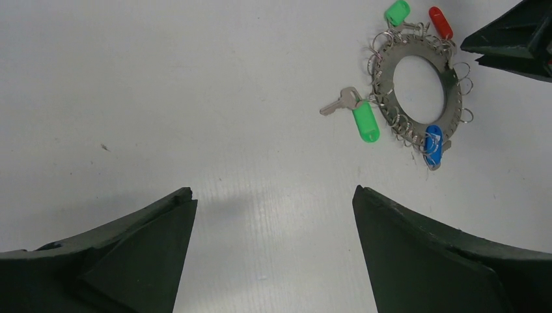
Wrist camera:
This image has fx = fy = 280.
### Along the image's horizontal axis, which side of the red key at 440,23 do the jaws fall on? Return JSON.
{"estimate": "left"}

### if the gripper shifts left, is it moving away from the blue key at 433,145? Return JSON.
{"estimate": true}

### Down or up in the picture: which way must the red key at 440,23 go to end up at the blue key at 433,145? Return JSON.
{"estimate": "down"}

